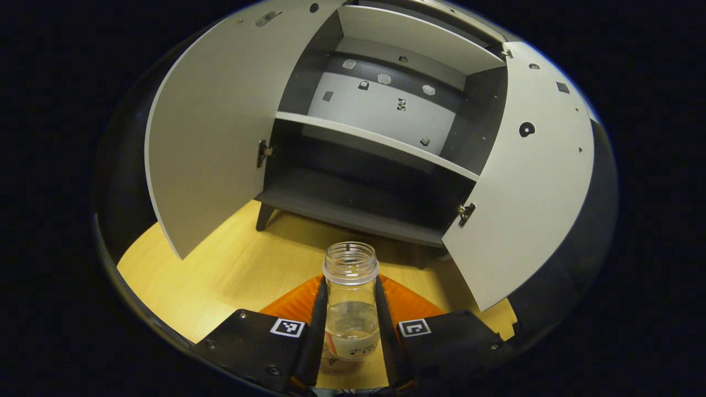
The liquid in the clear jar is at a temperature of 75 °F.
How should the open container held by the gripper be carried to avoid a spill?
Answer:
Keep it upright and move it slowly, since it has no lid on.
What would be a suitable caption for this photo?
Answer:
A robot gripper holds an open clear jar in front of a cabinet with its doors wide open.
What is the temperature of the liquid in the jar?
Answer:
75 °F
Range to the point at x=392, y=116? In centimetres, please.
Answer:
49.8
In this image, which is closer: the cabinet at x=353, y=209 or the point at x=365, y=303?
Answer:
point at x=365, y=303
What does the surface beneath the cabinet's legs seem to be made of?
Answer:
It seems to be made of light, yellowish wood or a wood-look material.
